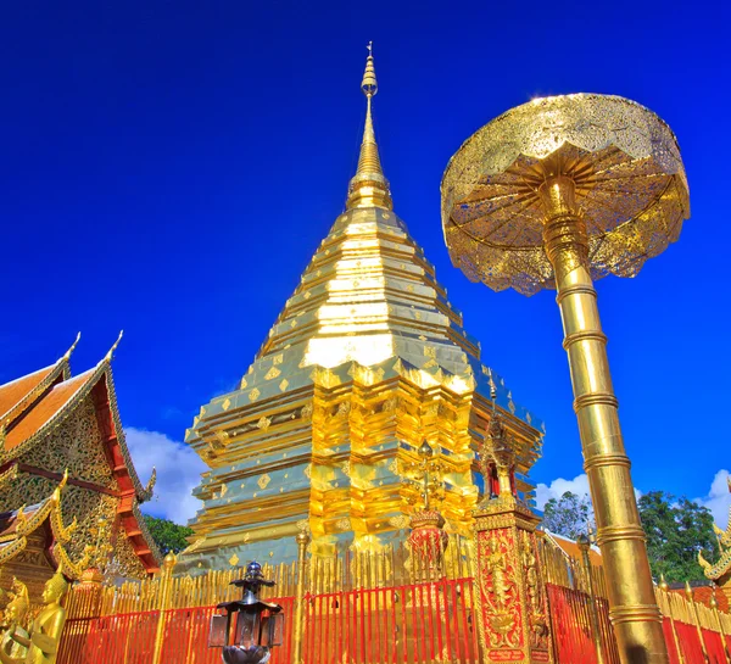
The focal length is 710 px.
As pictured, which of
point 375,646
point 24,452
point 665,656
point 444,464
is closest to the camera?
point 665,656

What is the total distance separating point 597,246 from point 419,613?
415 centimetres

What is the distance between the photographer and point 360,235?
1413cm

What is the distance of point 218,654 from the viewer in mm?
6129

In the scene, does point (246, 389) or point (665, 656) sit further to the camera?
point (246, 389)

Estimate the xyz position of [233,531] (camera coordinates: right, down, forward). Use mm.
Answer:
(-1878, 2839, 10055)

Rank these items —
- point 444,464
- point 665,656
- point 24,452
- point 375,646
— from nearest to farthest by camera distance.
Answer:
point 665,656
point 375,646
point 444,464
point 24,452

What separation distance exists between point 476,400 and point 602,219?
4.12 meters

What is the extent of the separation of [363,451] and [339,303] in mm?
3239

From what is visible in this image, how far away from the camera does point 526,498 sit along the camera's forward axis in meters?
11.2

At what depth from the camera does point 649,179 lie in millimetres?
6492

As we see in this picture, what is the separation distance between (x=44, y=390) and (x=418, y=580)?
11.2m

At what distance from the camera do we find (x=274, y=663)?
5.79 m

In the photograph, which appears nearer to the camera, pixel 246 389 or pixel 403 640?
pixel 403 640

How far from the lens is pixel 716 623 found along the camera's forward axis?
25.8 ft

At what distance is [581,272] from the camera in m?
5.55

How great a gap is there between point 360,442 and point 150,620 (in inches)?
160

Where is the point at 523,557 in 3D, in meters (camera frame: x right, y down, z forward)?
(1.00, 1.42, 4.46)

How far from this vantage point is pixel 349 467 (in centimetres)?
973

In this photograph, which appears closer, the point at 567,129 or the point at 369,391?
the point at 567,129

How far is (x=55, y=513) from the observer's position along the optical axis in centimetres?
1013

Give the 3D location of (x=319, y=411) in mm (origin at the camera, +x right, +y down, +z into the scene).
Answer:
(-671, 1164, 10398)

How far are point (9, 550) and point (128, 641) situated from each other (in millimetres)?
3427
